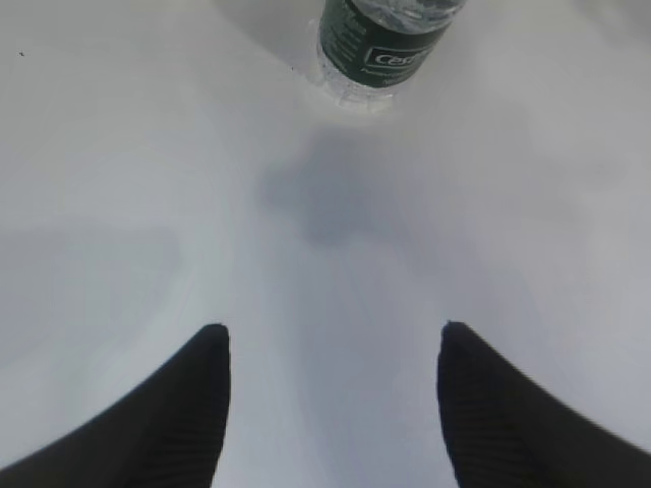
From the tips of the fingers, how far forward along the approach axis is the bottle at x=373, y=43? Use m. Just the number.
0.108
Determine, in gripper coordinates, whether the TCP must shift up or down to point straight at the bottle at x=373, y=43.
up
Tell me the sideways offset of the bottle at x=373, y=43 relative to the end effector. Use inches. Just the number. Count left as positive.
-0.6
